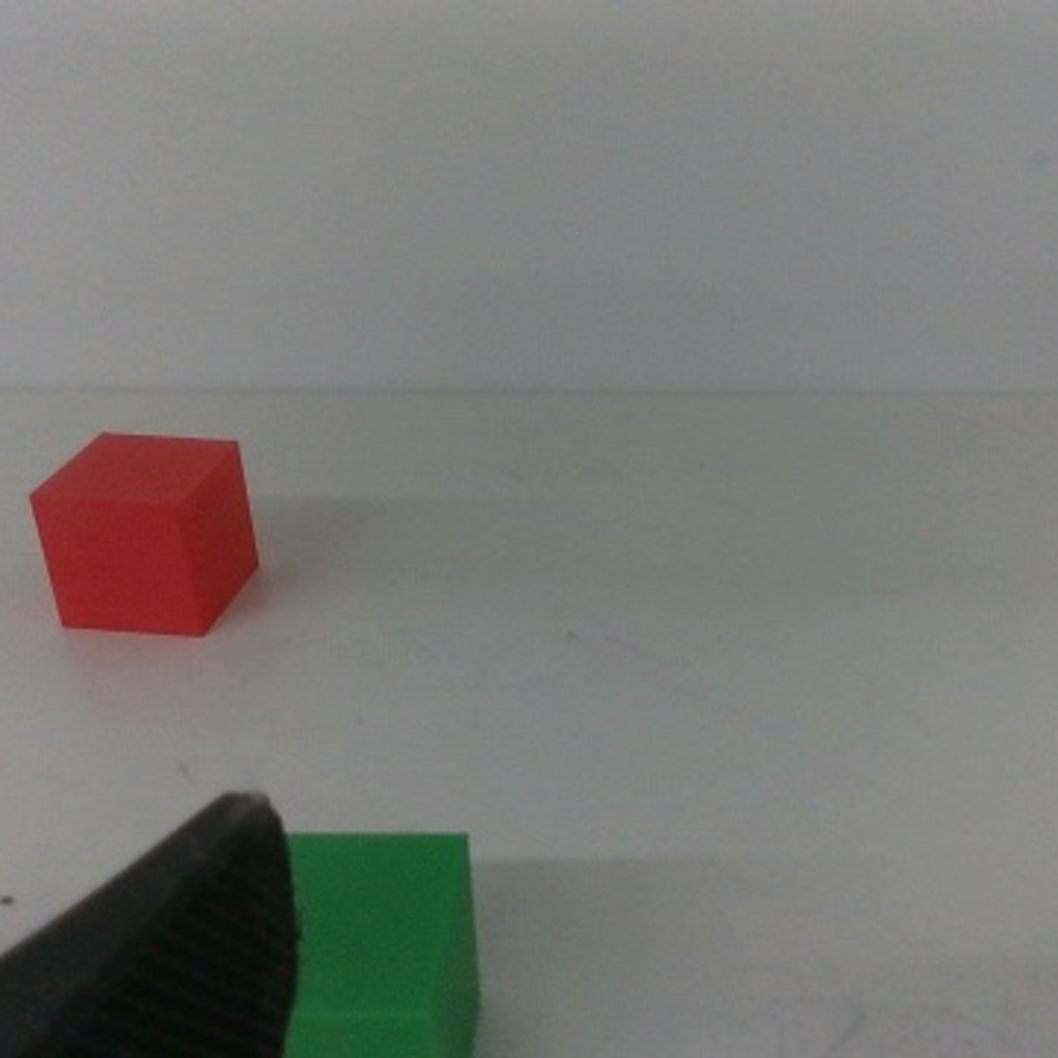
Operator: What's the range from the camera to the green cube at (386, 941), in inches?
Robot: 10.4 in
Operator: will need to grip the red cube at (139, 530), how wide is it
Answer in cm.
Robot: 7.3 cm
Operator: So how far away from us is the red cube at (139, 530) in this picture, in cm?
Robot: 44.1 cm
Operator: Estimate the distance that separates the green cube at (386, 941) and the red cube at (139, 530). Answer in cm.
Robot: 22.5 cm
